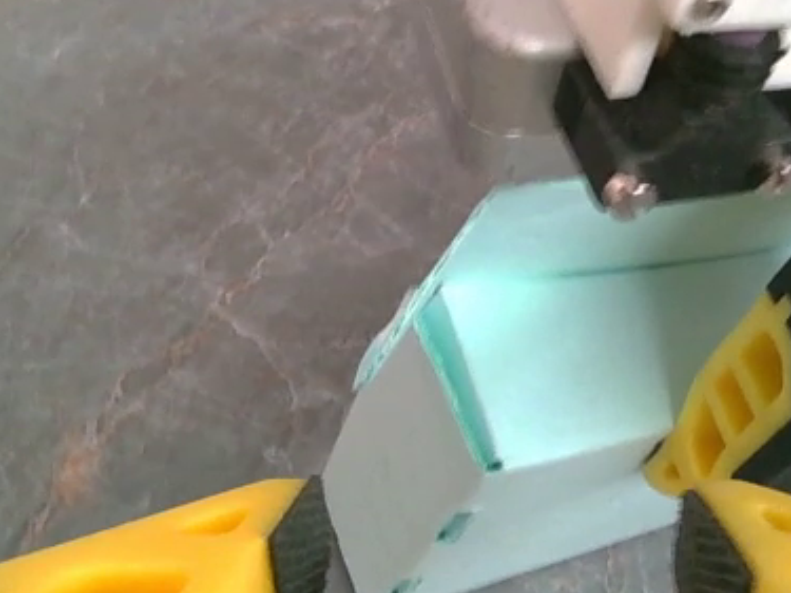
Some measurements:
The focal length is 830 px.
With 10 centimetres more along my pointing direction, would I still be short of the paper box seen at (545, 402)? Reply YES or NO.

NO

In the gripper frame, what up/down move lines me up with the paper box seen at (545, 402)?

down: 2.9 centimetres

